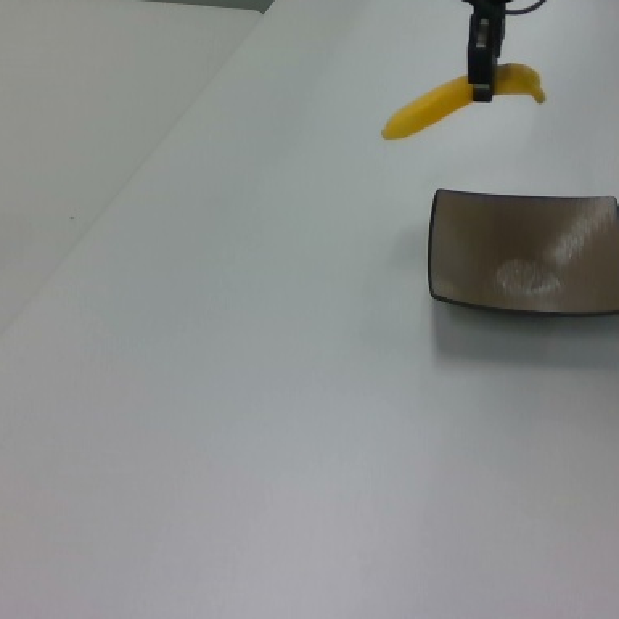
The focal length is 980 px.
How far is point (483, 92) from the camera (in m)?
1.111
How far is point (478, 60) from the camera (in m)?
1.056
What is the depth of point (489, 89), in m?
1.114
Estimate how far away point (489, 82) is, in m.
1.109
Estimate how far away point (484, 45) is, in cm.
103.5
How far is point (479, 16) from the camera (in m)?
1.044
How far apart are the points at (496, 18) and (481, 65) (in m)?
0.052
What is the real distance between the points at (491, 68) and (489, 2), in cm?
7.1
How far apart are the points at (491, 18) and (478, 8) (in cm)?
1.7
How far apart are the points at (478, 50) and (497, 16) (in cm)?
5.4
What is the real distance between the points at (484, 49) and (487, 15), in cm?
3.7
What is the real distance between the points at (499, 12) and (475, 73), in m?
0.073
